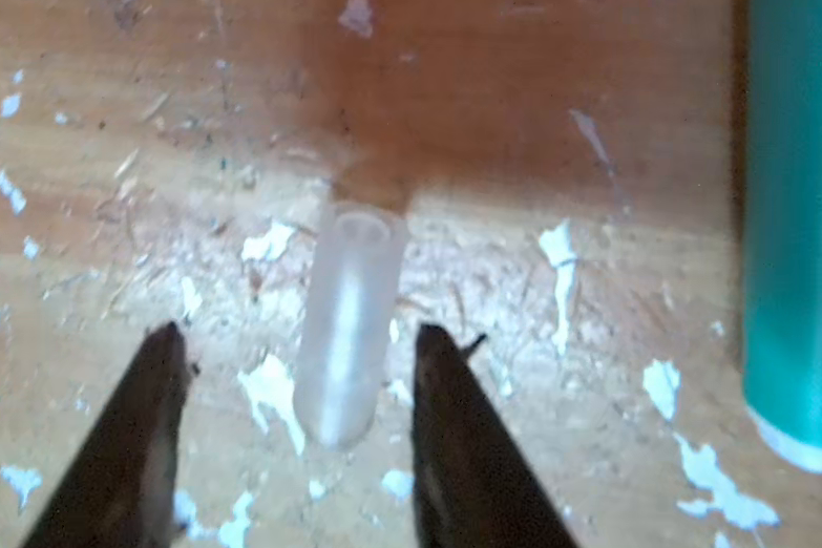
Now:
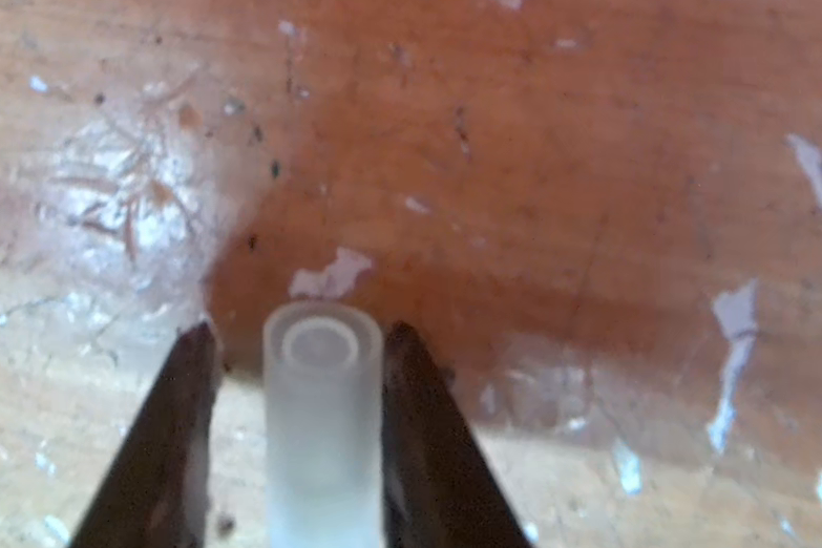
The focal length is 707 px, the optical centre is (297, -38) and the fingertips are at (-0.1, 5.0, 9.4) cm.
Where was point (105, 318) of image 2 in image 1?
[117, 288]
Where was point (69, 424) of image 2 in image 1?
[98, 373]
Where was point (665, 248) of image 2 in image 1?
[497, 201]
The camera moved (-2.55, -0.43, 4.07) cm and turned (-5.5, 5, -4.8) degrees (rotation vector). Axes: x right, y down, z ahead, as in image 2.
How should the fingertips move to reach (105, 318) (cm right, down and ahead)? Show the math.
Match in image 1: (117, 288)
Lens distortion: small
Without the rotation = (117, 288) rotated by (5.5, -5, 4.8) degrees = (34, 198)
Parallax in y = 198 - 318 = -120 px
Pixels from centre = 198 - (-38) = 236 px
Depth = (focal length * move down - pixels from centre * move ahead) / parallax = (707 * (-0.43) - 236 * 4.07) / (-120) = (-304.01 - 960.52) / (-120) = -1264.53 / (-120) = 10.5 cm
Right of the camera: about -2.9 cm
Down from the camera: about 5.0 cm
From the fingertips = (right, down, depth) - fingertips = (-2.9, 5.0, 10.5) - (-0.1, 5.0, 9.4) = (-2.8, 0.0, 1.1) cm
Would the fingertips close on that exact spot? maybe
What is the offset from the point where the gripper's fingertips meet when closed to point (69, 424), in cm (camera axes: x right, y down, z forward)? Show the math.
Match in image 1: (98, 373)
Lens distortion: small
Without the rotation = (98, 373) rotated by (5.5, -5, 4.8) degrees = (10, 278)
Parallax in y = 278 - 424 = -146 px
Pixels from centre = 278 - (-38) = 316 px
Depth = (focal length * move down - pixels from centre * move ahead) / parallax = (707 * (-0.43) - 316 * 4.07) / (-146) = (-304.01 - 1286.12) / (-146) = -1590.13 / (-146) = 10.9 cm
Right of the camera: about -3.5 cm
Down from the camera: about 6.7 cm
From the fingertips = (right, down, depth) - fingertips = (-3.5, 6.7, 10.9) - (-0.1, 5.0, 9.4) = (-3.4, 1.7, 1.5) cm
Would the fingertips close on that exact spot? no
